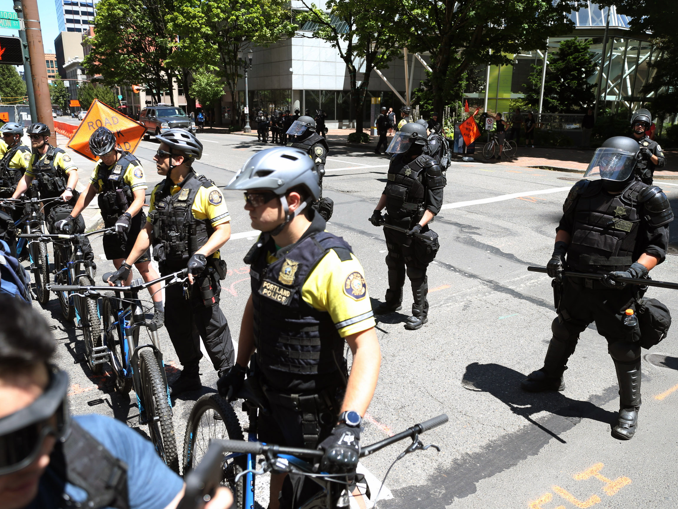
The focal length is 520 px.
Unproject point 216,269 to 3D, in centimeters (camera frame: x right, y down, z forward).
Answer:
(-98, 12, 422)

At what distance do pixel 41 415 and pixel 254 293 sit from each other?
1442 millimetres

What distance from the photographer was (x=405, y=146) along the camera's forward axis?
5.65 m

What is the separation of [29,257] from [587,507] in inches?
302

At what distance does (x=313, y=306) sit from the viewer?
88.1 inches

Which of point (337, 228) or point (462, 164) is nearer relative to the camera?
point (337, 228)

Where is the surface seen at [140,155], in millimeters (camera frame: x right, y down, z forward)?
(-8336, -4154, 22140)

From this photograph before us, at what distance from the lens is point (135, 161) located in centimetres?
576

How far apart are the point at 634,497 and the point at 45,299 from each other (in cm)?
640

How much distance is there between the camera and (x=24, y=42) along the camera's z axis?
382 inches

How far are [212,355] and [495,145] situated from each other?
1836cm

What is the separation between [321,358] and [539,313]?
4.61m

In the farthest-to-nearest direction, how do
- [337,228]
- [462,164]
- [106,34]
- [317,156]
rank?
[106,34] > [462,164] > [337,228] > [317,156]

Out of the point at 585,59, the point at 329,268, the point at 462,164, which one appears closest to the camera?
the point at 329,268

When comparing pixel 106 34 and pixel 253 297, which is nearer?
pixel 253 297

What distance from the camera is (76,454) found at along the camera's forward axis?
1210mm

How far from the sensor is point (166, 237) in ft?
13.8

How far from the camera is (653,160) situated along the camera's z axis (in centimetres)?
890

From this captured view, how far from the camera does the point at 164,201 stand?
4.21 meters

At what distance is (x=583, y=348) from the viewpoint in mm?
5387

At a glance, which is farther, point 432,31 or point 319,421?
point 432,31

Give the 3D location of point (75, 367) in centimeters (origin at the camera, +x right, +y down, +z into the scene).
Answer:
(-250, 107, 500)

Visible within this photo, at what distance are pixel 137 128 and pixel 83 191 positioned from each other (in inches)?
117
